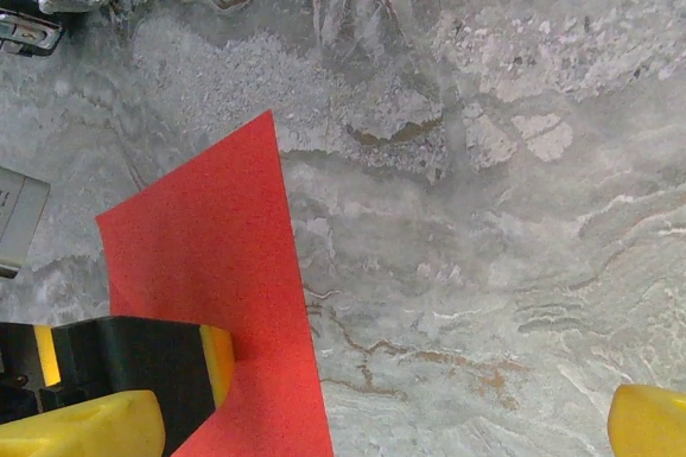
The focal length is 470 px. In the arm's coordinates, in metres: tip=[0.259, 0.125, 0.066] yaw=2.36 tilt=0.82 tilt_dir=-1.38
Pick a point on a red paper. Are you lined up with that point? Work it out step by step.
Red paper: at (202, 247)
Going straight down, the gripper lands at: (507, 354)
Offset right in the picture ≈ -0.165 m
Offset up in the picture ≈ 0.029 m
Picture right, in the arm's axes = (cos(yaw), sin(yaw)) = (cos(2.36), sin(2.36)) = (-0.710, 0.704)
Picture up, in the arm's axes = (-sin(yaw), cos(yaw)) = (-0.704, -0.710)
Move = offset right × picture right + offset up × picture up = -0.165 × (-0.710, 0.704) + 0.029 × (-0.704, -0.710) = (0.097, -0.137) m
New position = tip + move = (0.259, 0.125) + (0.097, -0.137) = (0.356, -0.012) m
Distance to move = √(0.097² + (-0.137)²) = 0.168 m
Lined up (within 0.02 m)? 0.168 ≥ 0.02, so no
